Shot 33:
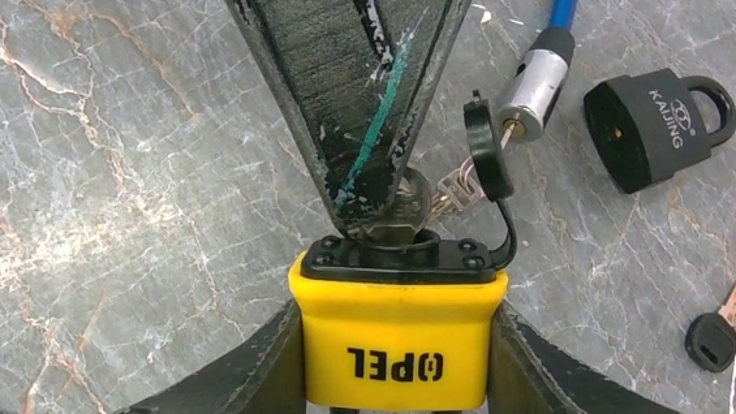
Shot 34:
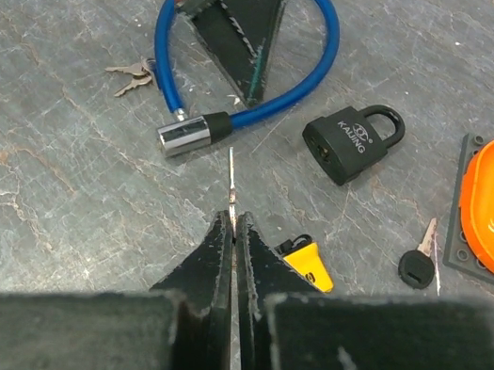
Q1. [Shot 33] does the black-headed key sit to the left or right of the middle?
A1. right

